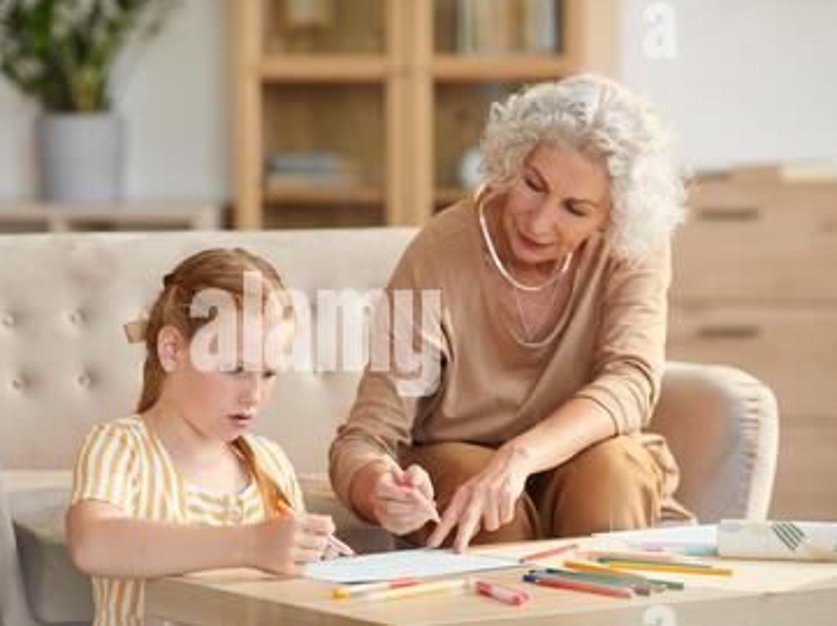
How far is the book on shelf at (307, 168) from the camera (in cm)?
707.9
